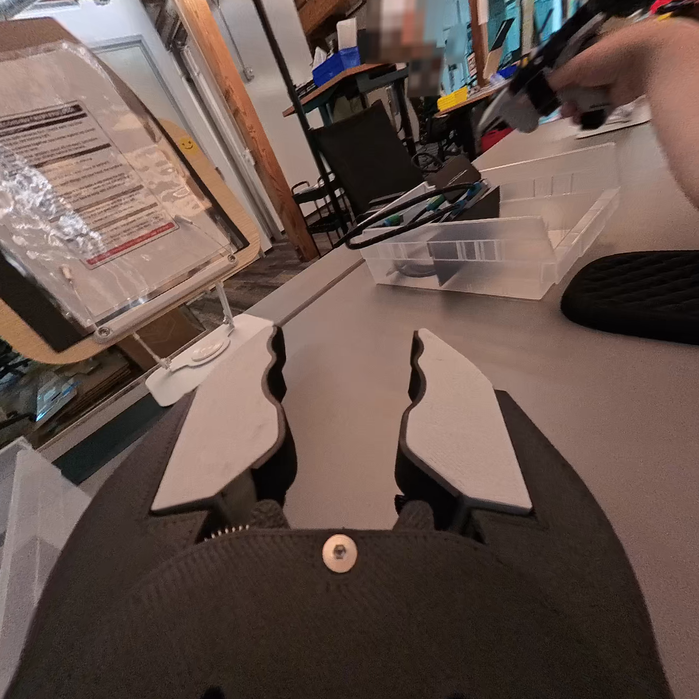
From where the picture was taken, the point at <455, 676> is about 3.8 cm away.
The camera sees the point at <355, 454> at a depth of 26.3 cm.
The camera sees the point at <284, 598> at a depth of 4.5 cm.
